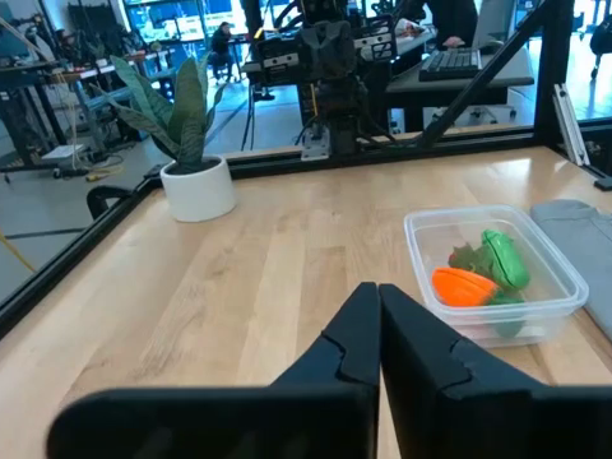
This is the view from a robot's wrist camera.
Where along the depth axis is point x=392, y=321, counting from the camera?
0.084 m
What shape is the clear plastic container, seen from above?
It is roughly rectangular with rounded corners.
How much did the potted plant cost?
The photo can't show what the plant cost.
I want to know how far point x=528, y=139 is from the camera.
0.706 m
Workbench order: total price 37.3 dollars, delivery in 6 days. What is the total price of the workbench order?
37.3 dollars
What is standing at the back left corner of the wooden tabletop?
A potted plant
